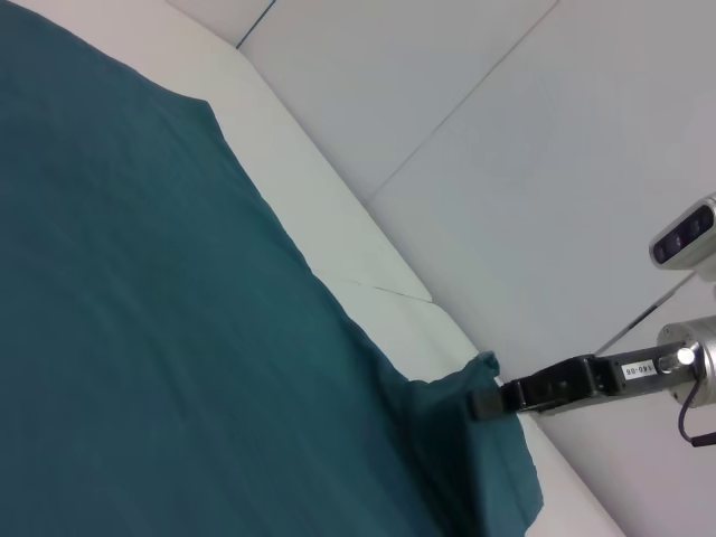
Q: Along the viewing direction, how far away is the table @ (297,190)?
A. 36.8 cm B. 79.9 cm
A: B.
Q: Which one is more distant from the lens: pixel (679,286) or pixel (41,459)?
A. pixel (41,459) B. pixel (679,286)
A: B.
Q: Between pixel (679,286) and the table @ (297,190), how far is it?
A. 44.0 cm B. 23.6 cm
A: A.
Q: So is pixel (641,35) further from the camera than 200 cm, would you say?
A. No B. Yes
A: A.
Q: So which is further, pixel (675,105) or pixel (58,448)?
A. pixel (675,105) B. pixel (58,448)
A: A.
Q: How far does pixel (432,158) lie from the point of view of this shot?
A. 345.5 cm B. 92.2 cm C. 47.6 cm D. 178.4 cm
A: B.
Q: Work out how far pixel (585,181) is from the camera's viewpoint.
A. 53.5 cm B. 80.7 cm
A: B.
